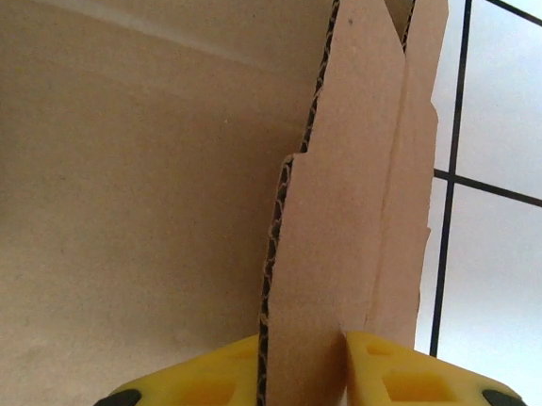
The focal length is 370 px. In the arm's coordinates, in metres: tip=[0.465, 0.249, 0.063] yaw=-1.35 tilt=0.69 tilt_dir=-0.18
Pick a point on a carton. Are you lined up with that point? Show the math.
Carton: at (156, 104)
Where the gripper would land if lowered straight down: (269, 329)
Error right in the picture ≈ -0.042 m
Error up in the picture ≈ 0.081 m
Picture right, in the arm's axes = (cos(yaw), sin(yaw)) = (cos(-1.35), sin(-1.35)) = (0.219, -0.976)
Picture up, in the arm's axes = (-sin(yaw), cos(yaw)) = (0.976, 0.219)
Move = error right × picture right + error up × picture up = -0.042 × (0.219, -0.976) + 0.081 × (0.976, 0.219) = (0.070, 0.059) m
New position = tip + move = (0.465, 0.249) + (0.070, 0.059) = (0.535, 0.308) m
Distance to move = √(0.070² + 0.059²) = 0.092 m
Lined up (within 0.02 m)? 0.092 ≥ 0.02, so no
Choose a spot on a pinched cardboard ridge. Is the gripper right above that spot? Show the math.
Pinched cardboard ridge: at (265, 357)
Where the gripper would land if lowered straight down: (269, 329)
Error right in the picture ≈ -0.016 m
Error up in the picture ≈ 0.006 m (measured in the arm's xy plane; from this camera angle, the point appears below the landing spot)
Picture right, in the arm's axes = (cos(yaw), sin(yaw)) = (cos(-1.35), sin(-1.35)) = (0.219, -0.976)
Picture up, in the arm's axes = (-sin(yaw), cos(yaw)) = (0.976, 0.219)
Move = error right × picture right + error up × picture up = -0.016 × (0.219, -0.976) + 0.006 × (0.976, 0.219) = (0.002, 0.017) m
New position = tip + move = (0.465, 0.249) + (0.002, 0.017) = (0.467, 0.266) m
Distance to move = √(0.002² + 0.017²) = 0.017 m
Lined up (within 0.02 m)? 0.017 < 0.02, so yes
